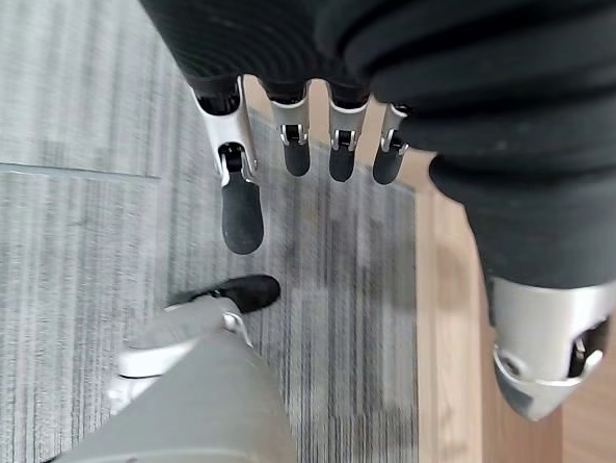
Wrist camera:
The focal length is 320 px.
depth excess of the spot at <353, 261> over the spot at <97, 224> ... 120mm
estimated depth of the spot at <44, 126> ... 527mm
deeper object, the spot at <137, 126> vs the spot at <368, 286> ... The spot at <368, 286>
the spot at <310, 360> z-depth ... 596mm
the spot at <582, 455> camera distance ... 620mm
